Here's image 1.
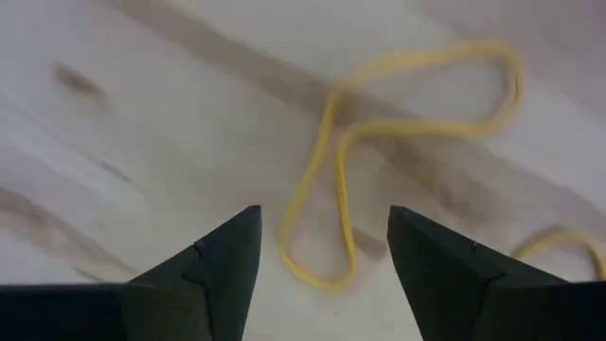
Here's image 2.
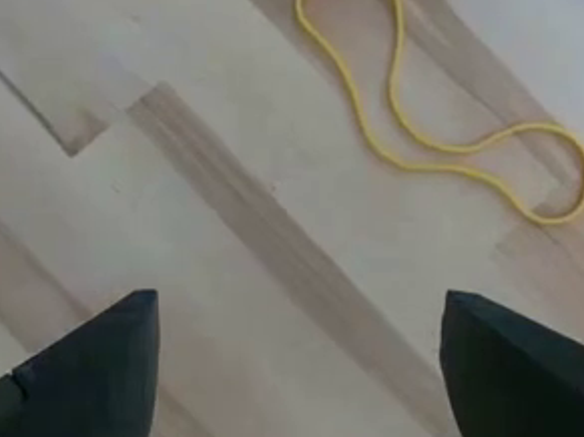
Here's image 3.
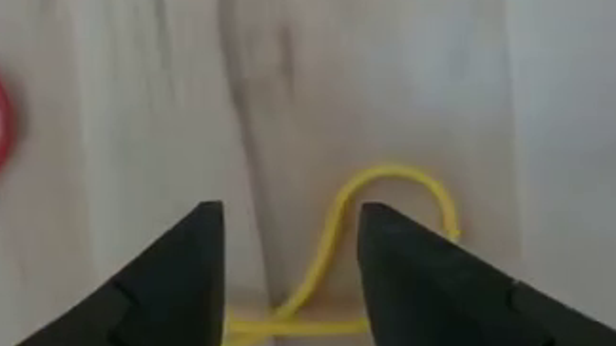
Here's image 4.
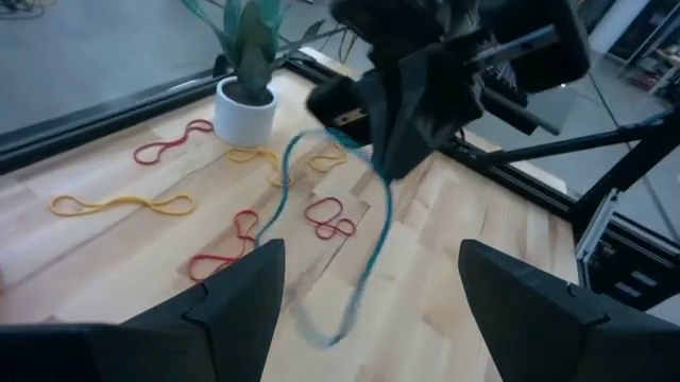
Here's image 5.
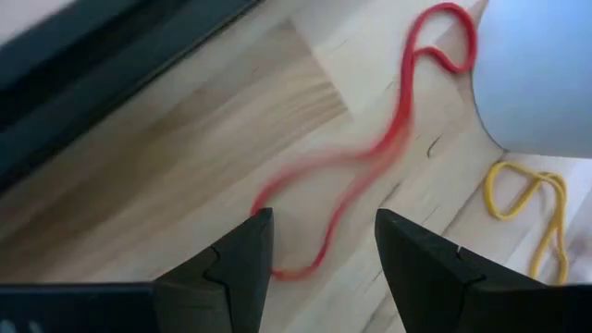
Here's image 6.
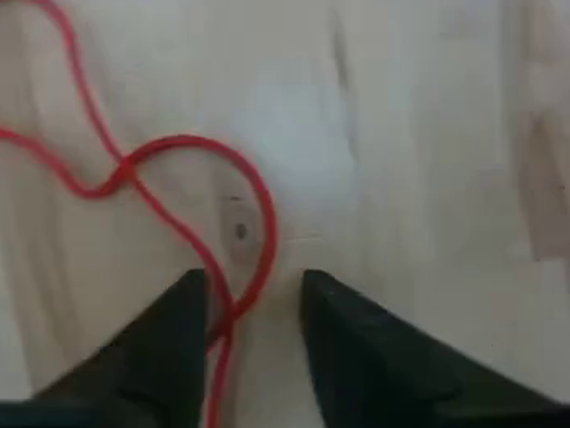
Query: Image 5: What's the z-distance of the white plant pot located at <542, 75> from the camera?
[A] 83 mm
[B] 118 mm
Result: [B]
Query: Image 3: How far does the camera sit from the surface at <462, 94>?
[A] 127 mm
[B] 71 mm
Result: [A]
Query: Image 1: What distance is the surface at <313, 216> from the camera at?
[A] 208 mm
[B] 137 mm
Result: [B]
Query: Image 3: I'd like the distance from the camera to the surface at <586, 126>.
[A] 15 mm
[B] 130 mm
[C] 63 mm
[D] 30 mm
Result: [B]
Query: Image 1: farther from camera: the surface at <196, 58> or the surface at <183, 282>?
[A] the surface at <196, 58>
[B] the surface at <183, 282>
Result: [A]
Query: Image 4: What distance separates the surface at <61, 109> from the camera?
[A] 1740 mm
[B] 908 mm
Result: [A]
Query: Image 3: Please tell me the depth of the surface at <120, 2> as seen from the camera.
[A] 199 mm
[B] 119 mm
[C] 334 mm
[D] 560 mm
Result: [B]
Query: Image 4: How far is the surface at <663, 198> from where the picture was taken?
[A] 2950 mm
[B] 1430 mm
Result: [A]
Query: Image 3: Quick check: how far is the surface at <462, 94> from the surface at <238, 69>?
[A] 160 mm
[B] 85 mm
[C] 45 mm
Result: [C]
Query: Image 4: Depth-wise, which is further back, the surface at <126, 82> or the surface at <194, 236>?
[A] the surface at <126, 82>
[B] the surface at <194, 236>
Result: [A]
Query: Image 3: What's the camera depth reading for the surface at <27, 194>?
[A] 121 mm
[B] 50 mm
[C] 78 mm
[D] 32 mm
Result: [A]
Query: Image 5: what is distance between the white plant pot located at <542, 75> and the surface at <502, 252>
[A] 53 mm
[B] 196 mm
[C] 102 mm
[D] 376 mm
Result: [C]
